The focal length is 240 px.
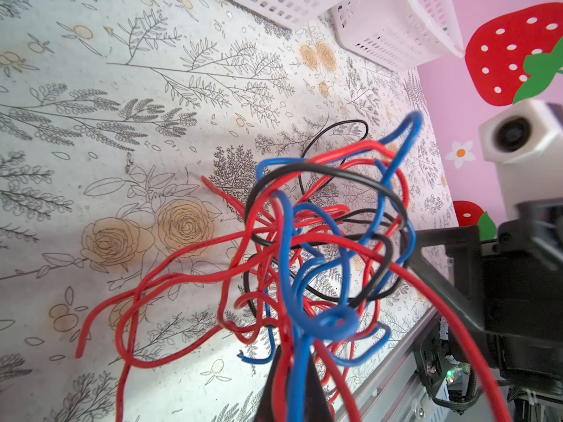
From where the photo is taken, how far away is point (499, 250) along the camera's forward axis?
0.146m

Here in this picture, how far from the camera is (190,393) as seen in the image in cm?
14.6

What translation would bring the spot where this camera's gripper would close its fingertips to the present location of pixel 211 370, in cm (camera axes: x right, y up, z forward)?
(-5.0, -4.4, 6.4)

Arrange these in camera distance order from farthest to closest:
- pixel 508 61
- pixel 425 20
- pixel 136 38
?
pixel 508 61 > pixel 425 20 > pixel 136 38

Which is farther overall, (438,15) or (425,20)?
(438,15)

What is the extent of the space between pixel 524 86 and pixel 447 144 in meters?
0.160

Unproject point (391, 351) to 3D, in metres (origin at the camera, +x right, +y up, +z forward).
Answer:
(0.136, -0.163, 0.278)

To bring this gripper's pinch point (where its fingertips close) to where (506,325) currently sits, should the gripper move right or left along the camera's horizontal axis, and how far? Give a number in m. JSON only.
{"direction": "right", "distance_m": 0.132}

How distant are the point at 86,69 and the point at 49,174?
0.215 ft

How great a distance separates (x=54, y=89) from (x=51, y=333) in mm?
122

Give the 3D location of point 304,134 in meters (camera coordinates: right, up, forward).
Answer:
(0.026, 0.078, 0.262)

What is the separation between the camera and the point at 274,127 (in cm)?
23.8

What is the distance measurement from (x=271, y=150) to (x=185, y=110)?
79mm

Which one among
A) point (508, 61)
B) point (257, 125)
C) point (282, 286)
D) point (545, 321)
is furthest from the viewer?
point (508, 61)

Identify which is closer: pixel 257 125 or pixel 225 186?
pixel 225 186

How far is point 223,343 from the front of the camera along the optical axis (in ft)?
0.537

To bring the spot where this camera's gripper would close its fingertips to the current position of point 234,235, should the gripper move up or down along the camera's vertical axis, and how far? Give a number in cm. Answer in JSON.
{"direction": "up", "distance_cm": 3.7}

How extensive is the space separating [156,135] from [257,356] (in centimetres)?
16.6

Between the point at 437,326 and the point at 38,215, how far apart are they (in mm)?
451

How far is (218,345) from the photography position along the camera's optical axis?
16.2 centimetres

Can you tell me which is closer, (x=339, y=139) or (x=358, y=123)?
(x=339, y=139)

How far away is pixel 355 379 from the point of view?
23.1 cm

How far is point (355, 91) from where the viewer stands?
0.353 metres

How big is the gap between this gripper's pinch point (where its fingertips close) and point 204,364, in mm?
92

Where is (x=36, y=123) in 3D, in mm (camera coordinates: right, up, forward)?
(-129, 43, 133)

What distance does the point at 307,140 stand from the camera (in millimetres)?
263

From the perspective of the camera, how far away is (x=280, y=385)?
68mm
